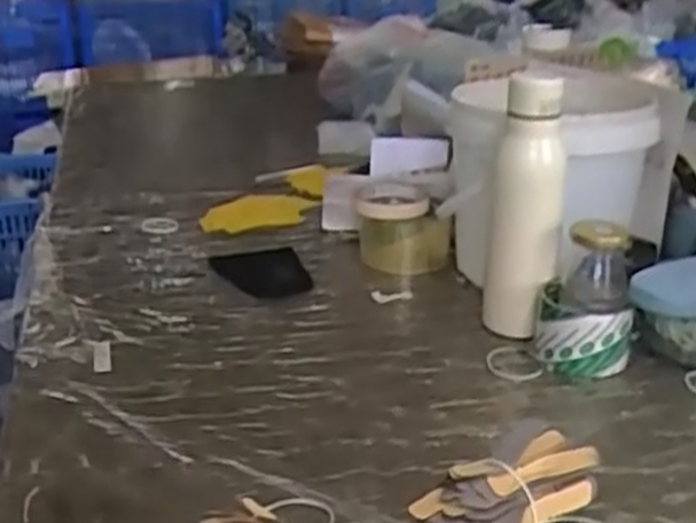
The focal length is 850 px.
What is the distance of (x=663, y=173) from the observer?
2.800 feet

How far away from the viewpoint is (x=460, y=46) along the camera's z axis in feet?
5.109

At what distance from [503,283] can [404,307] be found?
116 millimetres

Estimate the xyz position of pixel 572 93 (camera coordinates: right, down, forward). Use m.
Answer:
(0.264, -0.198, 1.003)

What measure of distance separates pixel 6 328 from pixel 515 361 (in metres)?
0.788

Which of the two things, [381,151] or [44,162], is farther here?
[44,162]

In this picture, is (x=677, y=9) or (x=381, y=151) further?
(x=677, y=9)

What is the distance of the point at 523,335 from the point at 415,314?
0.112 meters

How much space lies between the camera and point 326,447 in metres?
0.644

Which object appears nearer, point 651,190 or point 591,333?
point 591,333

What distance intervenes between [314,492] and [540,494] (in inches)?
5.98

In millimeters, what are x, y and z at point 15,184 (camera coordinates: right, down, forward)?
(-756, -176, 1897)

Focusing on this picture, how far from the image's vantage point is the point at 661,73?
0.951m

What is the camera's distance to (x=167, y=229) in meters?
1.079

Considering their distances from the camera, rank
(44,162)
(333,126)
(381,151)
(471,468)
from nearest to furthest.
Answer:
(471,468) < (381,151) < (333,126) < (44,162)

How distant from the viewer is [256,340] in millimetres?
798

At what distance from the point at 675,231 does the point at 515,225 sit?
0.595 feet

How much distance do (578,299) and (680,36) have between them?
5.605 feet

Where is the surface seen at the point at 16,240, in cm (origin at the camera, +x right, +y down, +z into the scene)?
(-71.8, -4.6, 181.2)

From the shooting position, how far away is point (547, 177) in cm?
76.1

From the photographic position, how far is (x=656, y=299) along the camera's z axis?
2.372 feet

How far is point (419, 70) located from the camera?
1.488m

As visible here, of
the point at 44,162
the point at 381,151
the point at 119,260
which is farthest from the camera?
the point at 44,162
